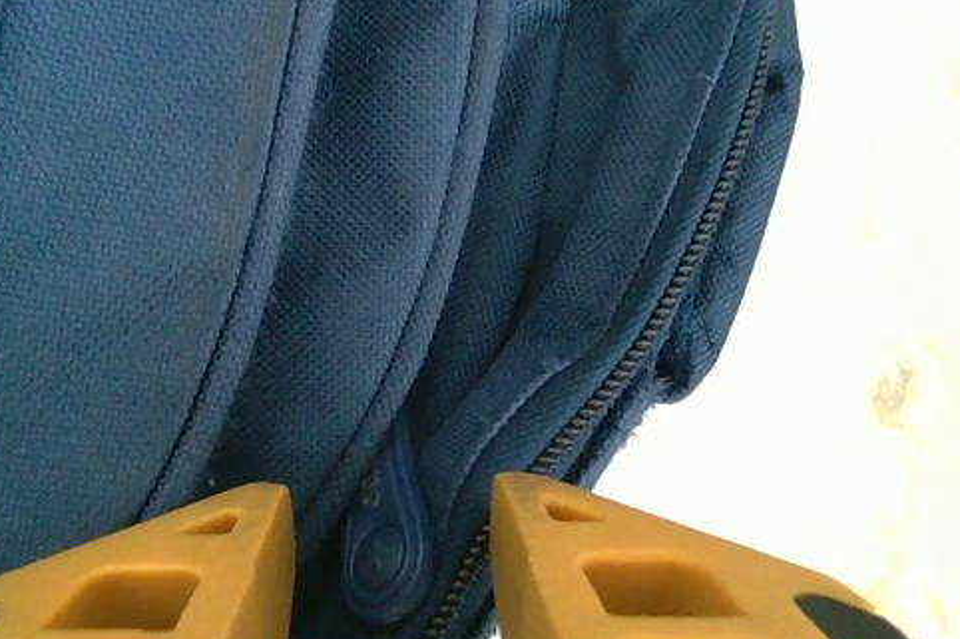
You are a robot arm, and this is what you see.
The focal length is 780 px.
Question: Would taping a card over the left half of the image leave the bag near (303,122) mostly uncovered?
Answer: No

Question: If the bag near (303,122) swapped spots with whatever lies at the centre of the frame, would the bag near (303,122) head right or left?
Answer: Right

